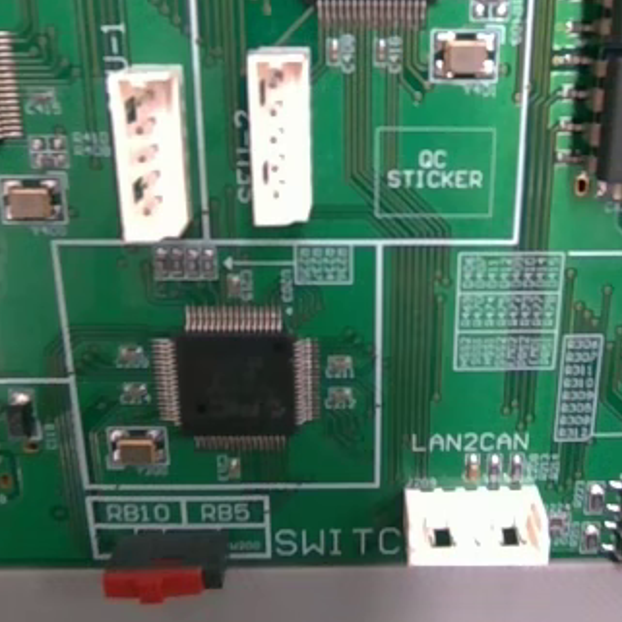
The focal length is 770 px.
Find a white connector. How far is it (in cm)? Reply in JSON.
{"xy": [479, 529], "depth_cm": 6.7}
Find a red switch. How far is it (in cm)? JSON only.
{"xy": [157, 580], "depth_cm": 6.4}
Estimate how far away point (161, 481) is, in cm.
6.8
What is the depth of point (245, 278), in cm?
6.2
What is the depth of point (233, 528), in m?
0.070
